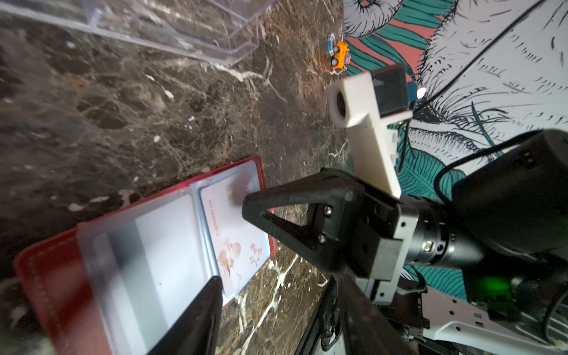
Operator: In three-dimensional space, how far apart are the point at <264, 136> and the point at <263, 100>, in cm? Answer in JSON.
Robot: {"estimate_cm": 3.7}
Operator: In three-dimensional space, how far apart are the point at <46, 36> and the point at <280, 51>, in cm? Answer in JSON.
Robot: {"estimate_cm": 21.2}
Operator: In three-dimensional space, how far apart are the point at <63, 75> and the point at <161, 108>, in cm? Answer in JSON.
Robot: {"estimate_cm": 4.3}
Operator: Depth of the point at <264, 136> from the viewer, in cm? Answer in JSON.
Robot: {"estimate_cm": 21.8}
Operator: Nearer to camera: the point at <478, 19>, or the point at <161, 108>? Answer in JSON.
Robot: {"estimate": "point at <161, 108>"}
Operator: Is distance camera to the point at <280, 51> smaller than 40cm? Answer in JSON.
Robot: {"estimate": true}
